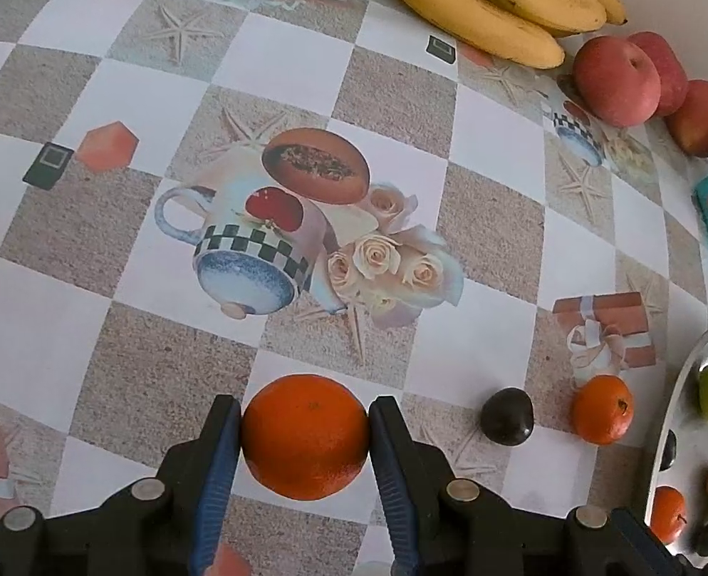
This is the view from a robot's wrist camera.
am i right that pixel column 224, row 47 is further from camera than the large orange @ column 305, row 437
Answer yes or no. yes
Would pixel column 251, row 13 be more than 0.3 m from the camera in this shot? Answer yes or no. no
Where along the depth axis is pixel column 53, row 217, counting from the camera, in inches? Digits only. 6.4
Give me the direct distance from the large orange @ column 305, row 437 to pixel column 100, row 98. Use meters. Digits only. 0.195
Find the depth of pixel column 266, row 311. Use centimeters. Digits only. 18.2
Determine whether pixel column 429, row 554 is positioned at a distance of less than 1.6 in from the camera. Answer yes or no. no
